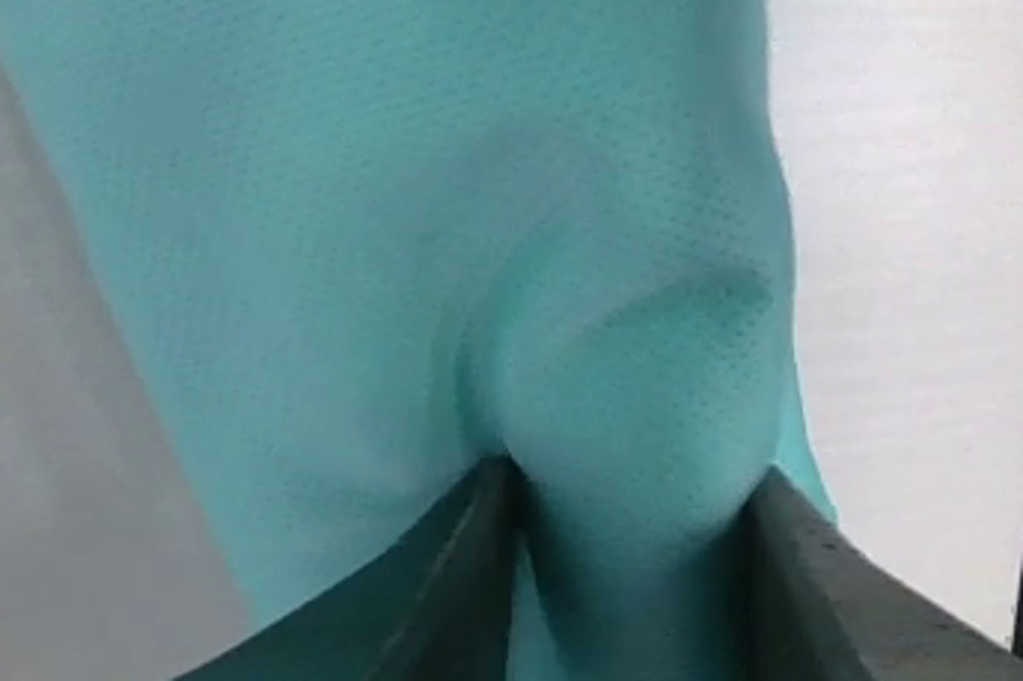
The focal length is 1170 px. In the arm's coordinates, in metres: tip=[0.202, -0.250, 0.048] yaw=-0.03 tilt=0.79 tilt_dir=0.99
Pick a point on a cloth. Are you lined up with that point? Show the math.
Cloth: pixel (367, 72)
Where the gripper would land if it went straight down: (626, 492)
Gap right in the image ~ -0.029 m
Gap up in the image ~ 0.052 m
Image right, in the arm's axes = (cos(yaw), sin(yaw)) = (cos(-0.03), sin(-0.03)) = (1.000, -0.030)
Image up, in the arm's axes = (-sin(yaw), cos(yaw)) = (0.030, 1.000)
Move = gap right * image right + gap up * image up = -0.029 * (1.000, -0.030) + 0.052 * (0.030, 1.000) = (-0.027, 0.053) m
Target = tip + move = (0.202, -0.250) + (-0.027, 0.053) = (0.175, -0.197) m
Length of the move = sqrt((-0.027)**2 + 0.053**2) = 0.059 m
Lined up (within 0.02 m)? 0.059 >= 0.02, so no
